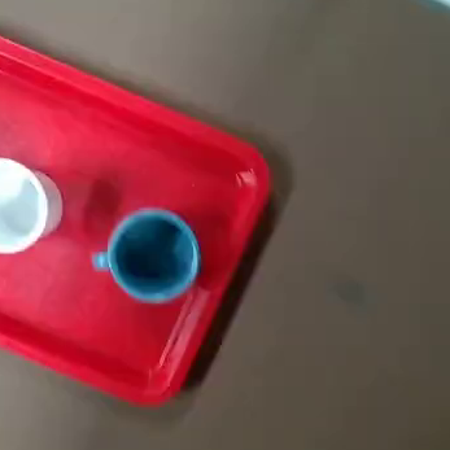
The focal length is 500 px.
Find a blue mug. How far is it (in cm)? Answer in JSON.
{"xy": [152, 256], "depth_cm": 48.2}
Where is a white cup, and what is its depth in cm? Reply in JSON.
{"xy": [8, 204], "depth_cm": 45.8}
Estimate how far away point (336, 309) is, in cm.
49.0
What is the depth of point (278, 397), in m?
0.51
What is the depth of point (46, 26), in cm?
45.4
